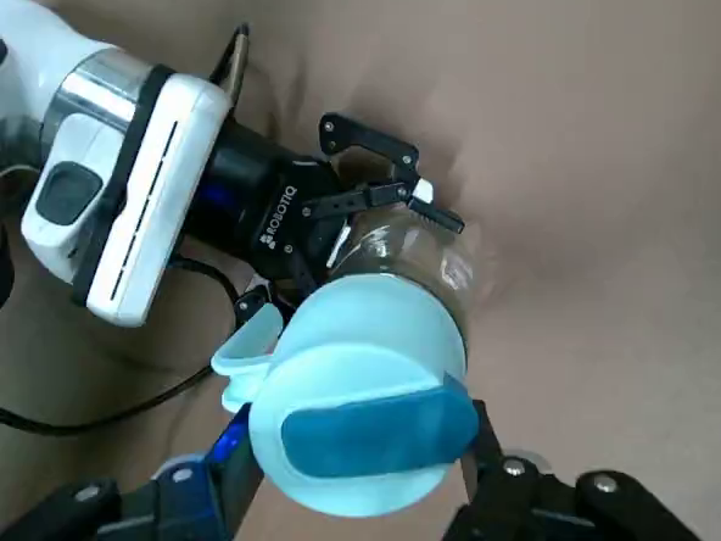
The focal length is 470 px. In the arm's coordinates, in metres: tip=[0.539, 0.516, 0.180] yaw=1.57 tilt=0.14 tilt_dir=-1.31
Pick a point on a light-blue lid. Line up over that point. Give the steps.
Light-blue lid: pixel (361, 407)
Going straight down, the gripper lands at: (365, 415)
Gap right in the image ≈ 0.006 m
Gap up in the image ≈ 0.020 m
Image right, in the arm's axes = (cos(yaw), sin(yaw)) = (cos(1.57), sin(1.57)) = (0.001, 1.000)
Image up, in the arm's axes = (-sin(yaw), cos(yaw)) = (-1.000, 0.001)
Move = gap right · image right + gap up · image up = 0.006 · (0.001, 1.000) + 0.020 · (-1.000, 0.001) = (-0.020, 0.006) m
Goal = tip + move = (0.539, 0.516) + (-0.020, 0.006) = (0.519, 0.522) m
Length of the move = √((-0.020)² + 0.006²) = 0.021 m
Lined up to begin with (within 0.02 m)? 0.021 ≥ 0.02, so no
